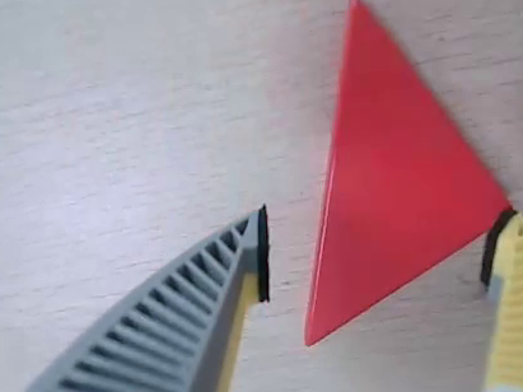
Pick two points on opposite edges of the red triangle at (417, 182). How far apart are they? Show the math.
Actual span ≈ 4.6 cm
Endpoints: (327, 170), (506, 194)
Span in the image = sqrt((506 - 327)^2 + (194 - 170)^2) = 181 px
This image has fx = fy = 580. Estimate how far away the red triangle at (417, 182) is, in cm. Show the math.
Distance = focal length * actual span / span in the image = 580 * 4.6 / 181 = 14.7 cm
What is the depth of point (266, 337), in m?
0.166
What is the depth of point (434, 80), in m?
0.140
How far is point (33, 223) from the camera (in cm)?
15.6
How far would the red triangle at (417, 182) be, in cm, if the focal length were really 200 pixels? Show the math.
Distance = focal length * actual span / span in the image = 200 * 4.6 / 181 = 5.1 cm
